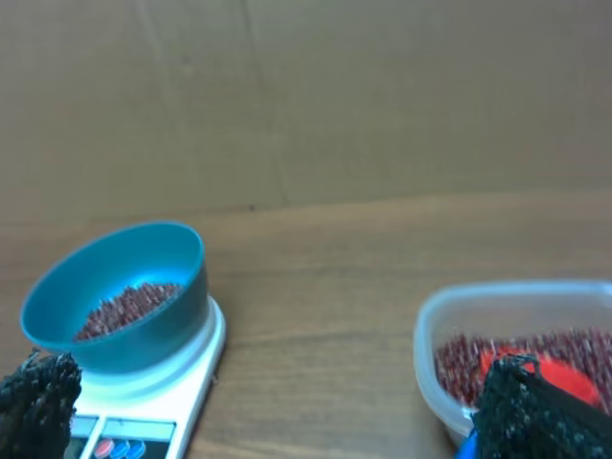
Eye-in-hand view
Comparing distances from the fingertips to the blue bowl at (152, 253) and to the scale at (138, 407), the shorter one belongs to the scale.
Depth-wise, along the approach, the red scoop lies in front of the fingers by 5.4 in.
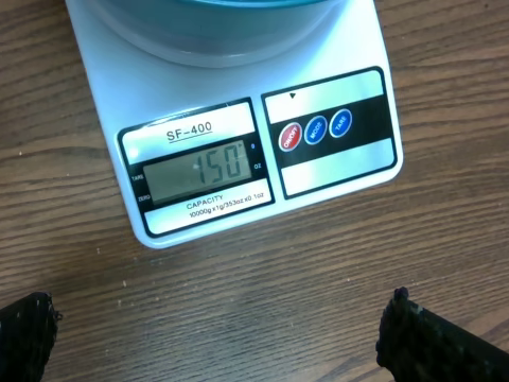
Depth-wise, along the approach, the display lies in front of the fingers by 3.6 in.
